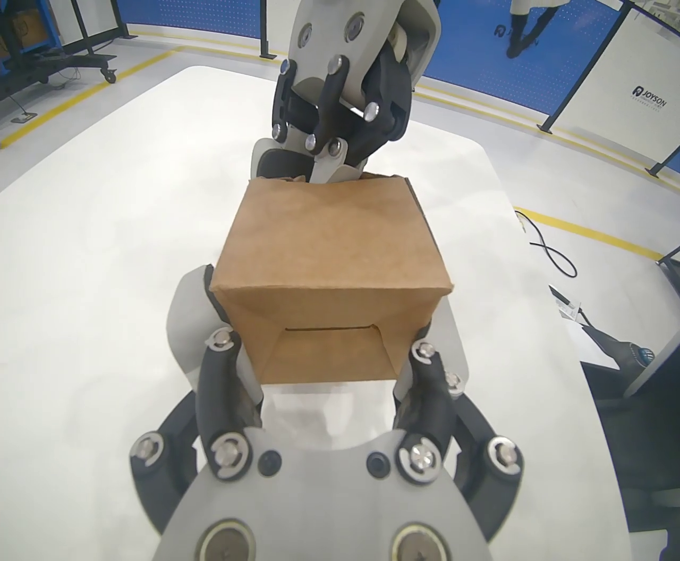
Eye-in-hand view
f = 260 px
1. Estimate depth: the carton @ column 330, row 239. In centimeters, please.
10.0 cm
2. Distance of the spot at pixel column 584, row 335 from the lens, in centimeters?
57.6 cm
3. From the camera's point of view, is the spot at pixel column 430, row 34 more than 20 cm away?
No
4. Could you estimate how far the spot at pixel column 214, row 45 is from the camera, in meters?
2.384 m
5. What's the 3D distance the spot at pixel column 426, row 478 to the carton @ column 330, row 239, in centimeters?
7.9 cm
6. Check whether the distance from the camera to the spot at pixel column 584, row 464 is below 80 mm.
No
